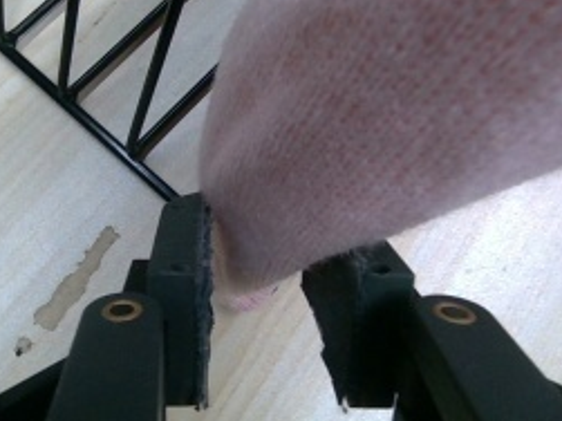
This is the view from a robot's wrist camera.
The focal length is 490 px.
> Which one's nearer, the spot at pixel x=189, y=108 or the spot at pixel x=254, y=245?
the spot at pixel x=254, y=245
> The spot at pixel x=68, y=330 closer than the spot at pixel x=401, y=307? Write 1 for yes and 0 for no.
0
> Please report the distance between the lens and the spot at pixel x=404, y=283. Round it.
8 cm
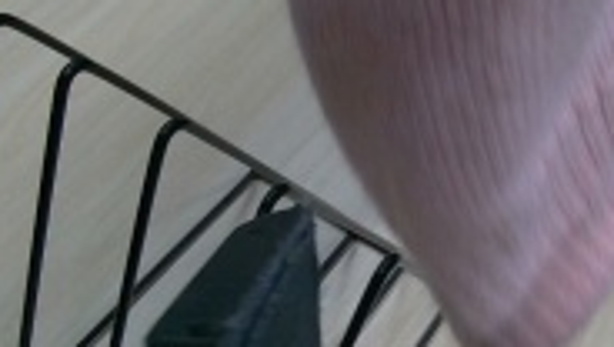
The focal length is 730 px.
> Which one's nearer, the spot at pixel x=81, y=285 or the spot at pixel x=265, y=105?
the spot at pixel x=81, y=285
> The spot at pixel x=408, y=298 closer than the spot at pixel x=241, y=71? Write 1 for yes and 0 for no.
1
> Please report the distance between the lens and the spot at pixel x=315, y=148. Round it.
41 cm
